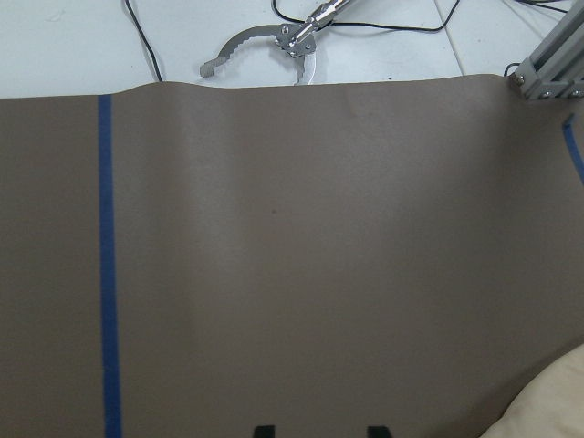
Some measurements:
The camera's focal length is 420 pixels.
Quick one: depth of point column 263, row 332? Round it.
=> 29 centimeters.
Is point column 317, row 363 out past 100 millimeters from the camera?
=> Yes.
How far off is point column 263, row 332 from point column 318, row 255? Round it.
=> 7 centimeters.
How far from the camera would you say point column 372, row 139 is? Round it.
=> 36 centimeters.
